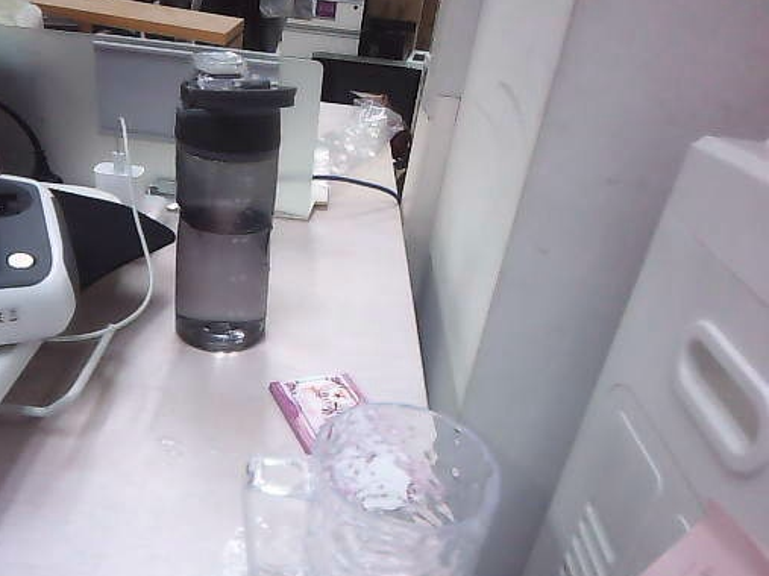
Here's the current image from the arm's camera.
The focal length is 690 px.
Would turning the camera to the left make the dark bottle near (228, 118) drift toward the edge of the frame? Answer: no
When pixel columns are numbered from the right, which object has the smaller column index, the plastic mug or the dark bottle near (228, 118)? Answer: the plastic mug
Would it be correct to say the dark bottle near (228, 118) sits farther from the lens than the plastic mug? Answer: yes
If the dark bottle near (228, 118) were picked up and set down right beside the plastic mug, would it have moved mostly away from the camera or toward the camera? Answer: toward the camera
